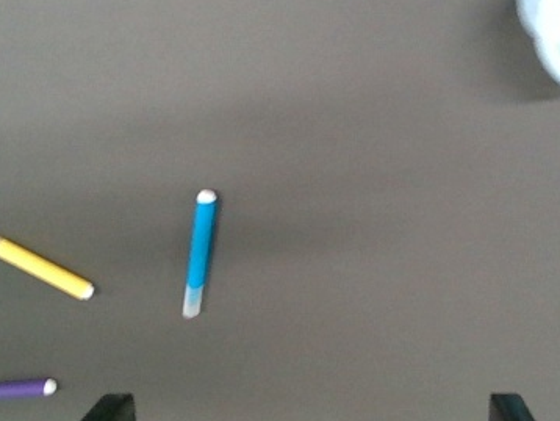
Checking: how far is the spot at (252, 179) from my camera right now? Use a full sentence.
Along the camera's viewing axis, the spot at (252, 179) is 0.525 m out.

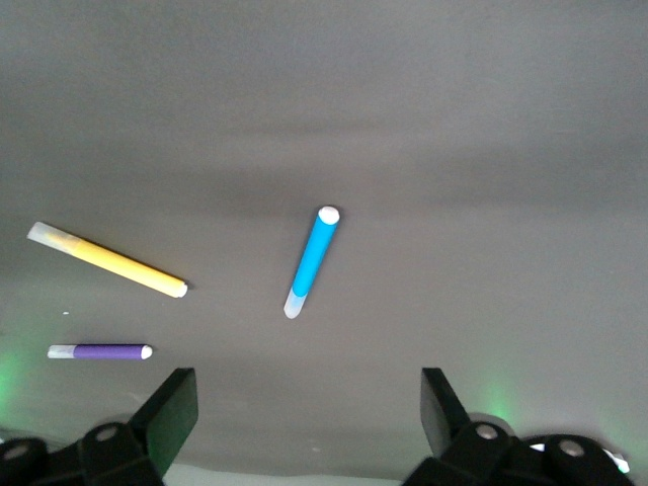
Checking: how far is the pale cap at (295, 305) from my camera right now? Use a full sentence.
Along the camera's viewing axis, the pale cap at (295, 305) is 0.361 m out.

